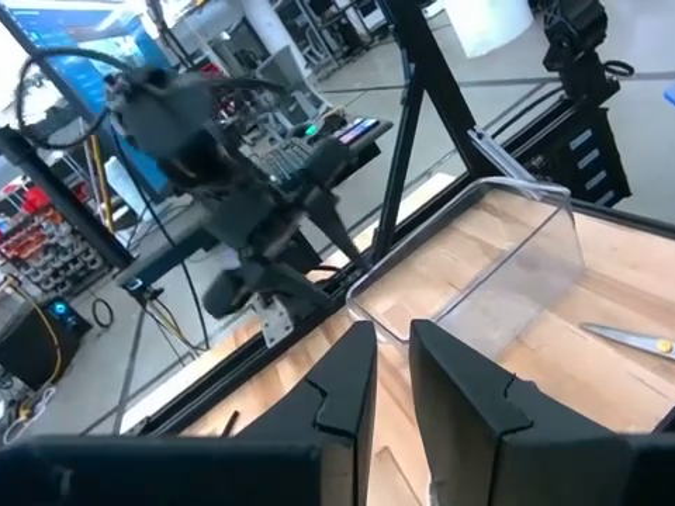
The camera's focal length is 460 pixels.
Is the spot at pixel 52,425 at a shallower depth than the spot at pixel 4,194? Answer yes or no.
Answer: Yes.
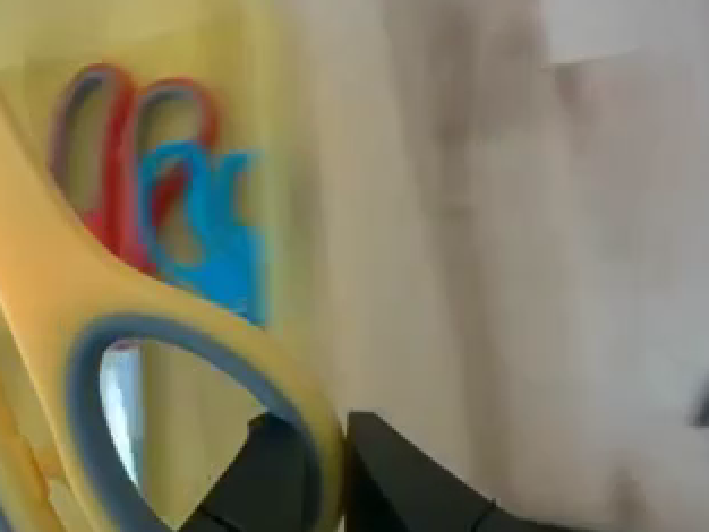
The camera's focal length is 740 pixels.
Is the spot at pixel 411,331 at a shallower depth than the spot at pixel 254,494? Answer yes or no.
Answer: No.
